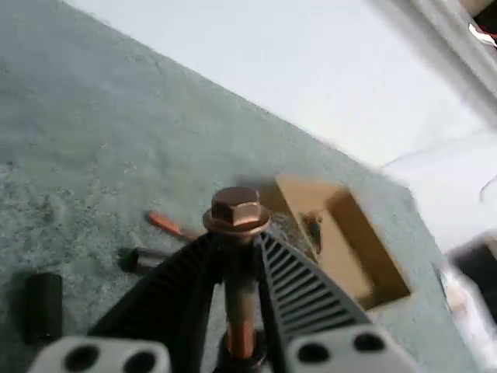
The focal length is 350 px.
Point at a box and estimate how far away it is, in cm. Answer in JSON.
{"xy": [354, 258], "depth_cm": 42.7}
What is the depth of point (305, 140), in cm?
55.9
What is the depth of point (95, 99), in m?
0.321
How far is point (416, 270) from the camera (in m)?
0.516
